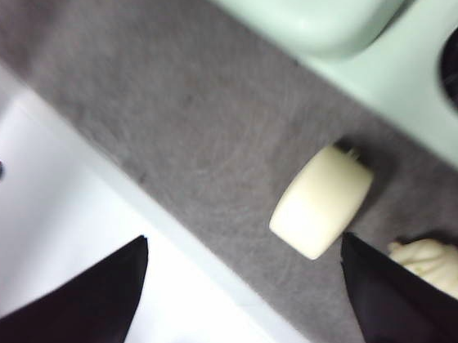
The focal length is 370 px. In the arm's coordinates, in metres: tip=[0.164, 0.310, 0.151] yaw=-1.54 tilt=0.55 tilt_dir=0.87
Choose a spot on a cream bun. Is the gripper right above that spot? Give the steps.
Cream bun: at (320, 200)
Spot straight below the gripper: (309, 210)
Error right in the picture: about 0.005 m
Error up in the picture: about 0.006 m
Picture right, in the arm's axes = (cos(yaw), sin(yaw)) = (cos(-1.54), sin(-1.54)) = (0.031, -1.000)
Picture up, in the arm's axes = (-sin(yaw), cos(yaw)) = (1.000, 0.031)
Move = error right * picture right + error up * picture up = 0.005 * (0.031, -1.000) + 0.006 * (1.000, 0.031) = (0.006, -0.005) m
New position = tip + move = (0.164, 0.310) + (0.006, -0.005) = (0.170, 0.305) m
Length of the move = sqrt(0.006^2 + (-0.005)^2) = 0.008 m
Lined up (within 0.02 m)? 0.008 < 0.02, so yes
